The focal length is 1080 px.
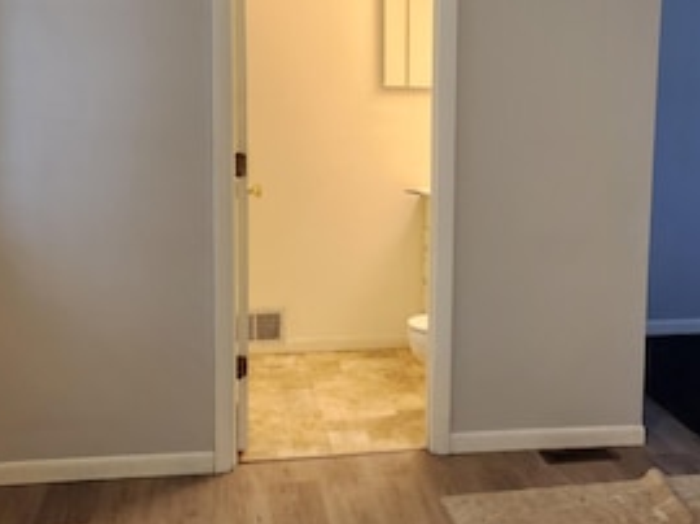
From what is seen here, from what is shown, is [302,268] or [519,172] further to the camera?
[302,268]

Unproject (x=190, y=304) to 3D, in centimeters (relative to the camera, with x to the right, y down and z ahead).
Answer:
(-53, 15, 381)

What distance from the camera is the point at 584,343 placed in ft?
13.1

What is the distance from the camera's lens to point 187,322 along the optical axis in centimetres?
382

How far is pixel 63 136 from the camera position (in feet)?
12.0

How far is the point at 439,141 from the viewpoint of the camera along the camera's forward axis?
3789 mm

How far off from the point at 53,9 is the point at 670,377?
10.3 feet

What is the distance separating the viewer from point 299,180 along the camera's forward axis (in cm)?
531

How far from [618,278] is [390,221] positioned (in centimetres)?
170

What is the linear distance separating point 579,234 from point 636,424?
0.79 metres

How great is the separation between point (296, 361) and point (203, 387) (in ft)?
4.86

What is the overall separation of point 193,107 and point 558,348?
1.58 metres

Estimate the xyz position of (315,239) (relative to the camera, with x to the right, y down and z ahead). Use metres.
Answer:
(-0.16, -0.11, 5.37)

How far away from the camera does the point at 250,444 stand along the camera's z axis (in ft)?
13.7

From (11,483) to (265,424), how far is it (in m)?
0.98

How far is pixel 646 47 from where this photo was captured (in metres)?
3.80

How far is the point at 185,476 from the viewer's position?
12.7 ft

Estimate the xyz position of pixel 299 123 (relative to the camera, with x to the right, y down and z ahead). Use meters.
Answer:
(-0.23, -0.67, 5.25)

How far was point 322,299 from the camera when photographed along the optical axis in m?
5.44

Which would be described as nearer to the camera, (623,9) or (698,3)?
(623,9)

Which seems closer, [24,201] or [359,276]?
[24,201]
